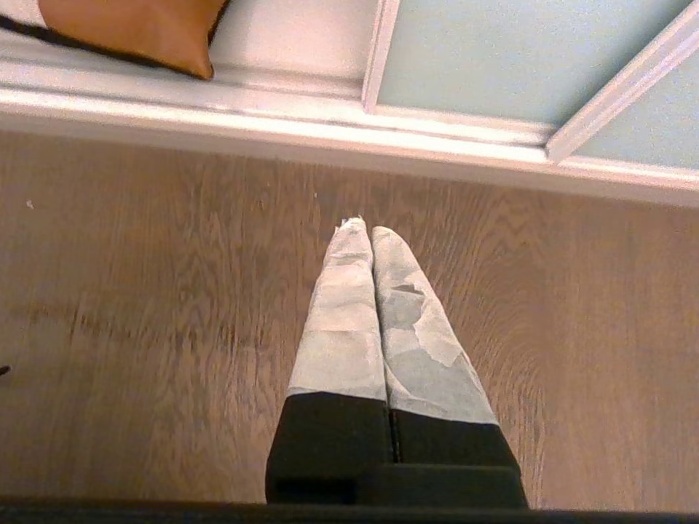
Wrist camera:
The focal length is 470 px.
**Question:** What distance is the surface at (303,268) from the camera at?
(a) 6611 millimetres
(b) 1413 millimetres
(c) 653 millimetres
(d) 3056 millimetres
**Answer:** c

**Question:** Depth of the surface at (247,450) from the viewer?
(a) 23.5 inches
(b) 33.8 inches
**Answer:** a

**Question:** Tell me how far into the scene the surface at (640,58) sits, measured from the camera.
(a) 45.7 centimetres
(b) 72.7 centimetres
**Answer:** a

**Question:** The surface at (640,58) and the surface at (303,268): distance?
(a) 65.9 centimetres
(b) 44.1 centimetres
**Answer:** b

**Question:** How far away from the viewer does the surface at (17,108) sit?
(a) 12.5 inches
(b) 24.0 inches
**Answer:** b

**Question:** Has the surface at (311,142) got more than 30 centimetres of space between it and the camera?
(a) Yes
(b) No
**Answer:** a

